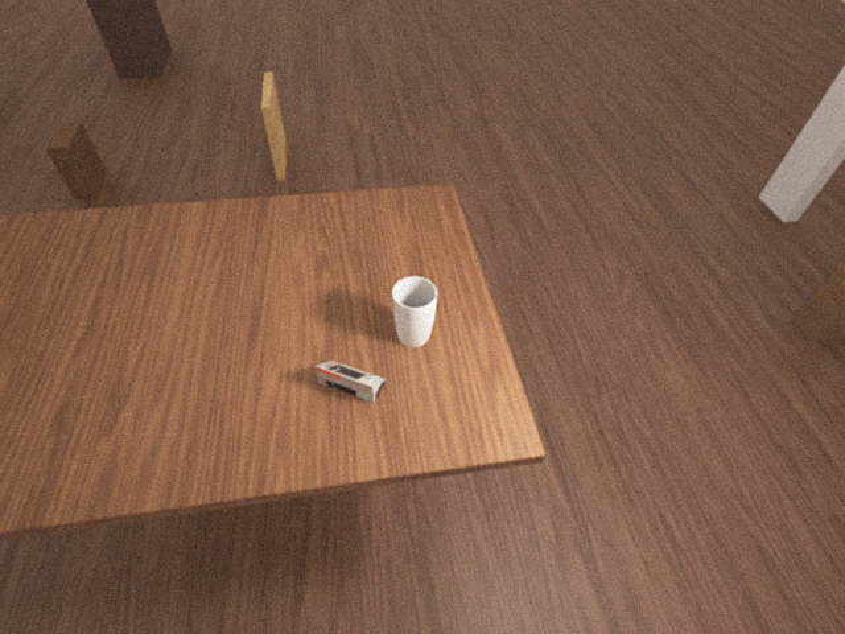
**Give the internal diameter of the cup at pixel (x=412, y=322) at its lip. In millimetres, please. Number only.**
77

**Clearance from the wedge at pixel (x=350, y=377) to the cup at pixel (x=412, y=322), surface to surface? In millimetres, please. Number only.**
88

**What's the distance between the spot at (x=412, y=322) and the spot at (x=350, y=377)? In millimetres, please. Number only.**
149

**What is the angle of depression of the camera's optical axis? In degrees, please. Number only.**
49

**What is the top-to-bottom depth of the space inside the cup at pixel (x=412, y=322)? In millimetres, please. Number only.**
118

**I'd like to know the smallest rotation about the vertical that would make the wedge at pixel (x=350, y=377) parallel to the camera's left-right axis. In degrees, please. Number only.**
22

